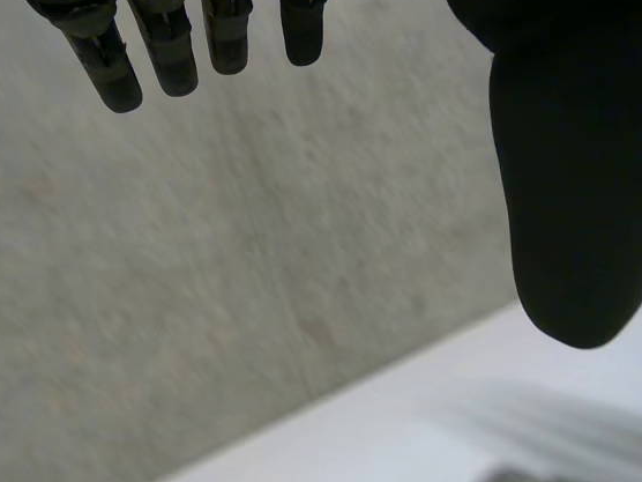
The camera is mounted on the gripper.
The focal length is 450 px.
[request] I'd like the distance from the camera to pixel <199, 27>. I need it in centimeters. Tell me briefly.
[reply] 63.9 centimeters from the camera.
[request] I'd like the distance from the camera to pixel <131, 415>. I need it in centimeters. Tell me briefly.
[reply] 58.1 centimeters from the camera.
[request] I'd like the distance from the camera to pixel <273, 398>. I need it in centimeters. Tell me briefly.
[reply] 65.0 centimeters from the camera.
[request] I'd like the distance from the camera to pixel <150, 257>. I need it in centimeters. Tell me briefly.
[reply] 60.0 centimeters from the camera.
